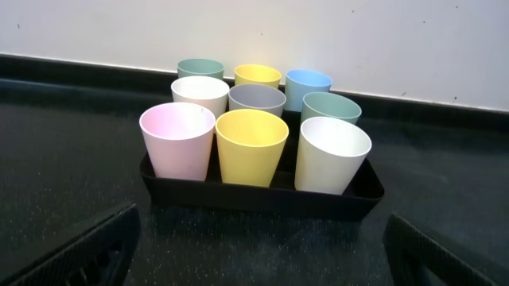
If the photo were cut along a vertical line running between the green cup near (328, 104) and the yellow cup near (251, 130), which piece would hold the yellow cup near (251, 130), the right or left one?
Answer: left
A person faces the camera. To push the yellow cup near (251, 130) toward the green cup near (328, 104), which way should they slide it, their left or right?
Answer: left
